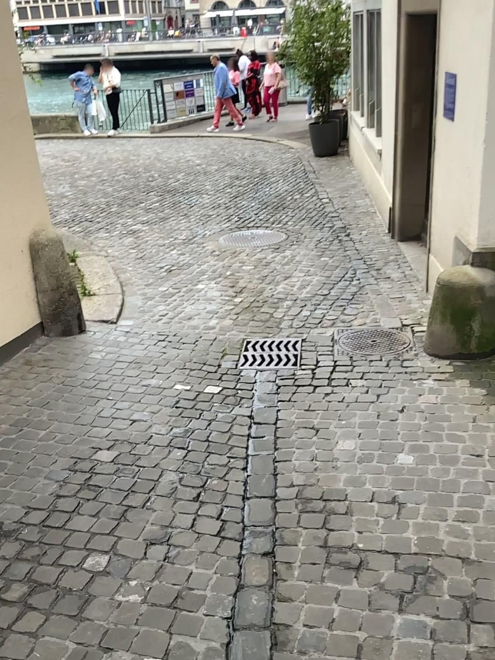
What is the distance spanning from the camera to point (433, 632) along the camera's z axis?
2023 mm

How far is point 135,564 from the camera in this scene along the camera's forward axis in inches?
96.3

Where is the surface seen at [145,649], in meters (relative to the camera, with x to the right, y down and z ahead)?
(-0.31, 0.95, 2.07)

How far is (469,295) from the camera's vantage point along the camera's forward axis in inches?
156

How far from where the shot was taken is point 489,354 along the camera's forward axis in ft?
13.0

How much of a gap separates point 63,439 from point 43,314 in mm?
1471

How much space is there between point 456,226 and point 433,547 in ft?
8.87

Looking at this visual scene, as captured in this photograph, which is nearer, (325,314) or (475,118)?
(475,118)

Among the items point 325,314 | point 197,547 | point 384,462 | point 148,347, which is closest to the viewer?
point 197,547

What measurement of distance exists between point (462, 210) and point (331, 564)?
2.84 m

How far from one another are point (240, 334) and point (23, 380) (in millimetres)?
1417

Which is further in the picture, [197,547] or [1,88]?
[1,88]

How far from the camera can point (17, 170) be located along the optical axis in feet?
14.0

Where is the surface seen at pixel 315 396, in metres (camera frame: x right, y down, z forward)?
(0.36, 0.36, 3.72)

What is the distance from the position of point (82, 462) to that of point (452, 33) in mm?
3484

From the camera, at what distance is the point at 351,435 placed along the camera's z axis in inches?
128

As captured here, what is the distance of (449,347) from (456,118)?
5.05 feet

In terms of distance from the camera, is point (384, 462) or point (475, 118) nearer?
point (384, 462)

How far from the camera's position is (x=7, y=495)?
2879 millimetres

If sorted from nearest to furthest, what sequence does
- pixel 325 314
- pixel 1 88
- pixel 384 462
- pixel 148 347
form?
pixel 384 462 < pixel 1 88 < pixel 148 347 < pixel 325 314

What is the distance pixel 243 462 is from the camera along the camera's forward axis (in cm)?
310

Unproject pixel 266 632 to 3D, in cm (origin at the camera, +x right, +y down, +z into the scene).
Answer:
(6, 93, 212)

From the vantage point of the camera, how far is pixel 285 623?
215 cm
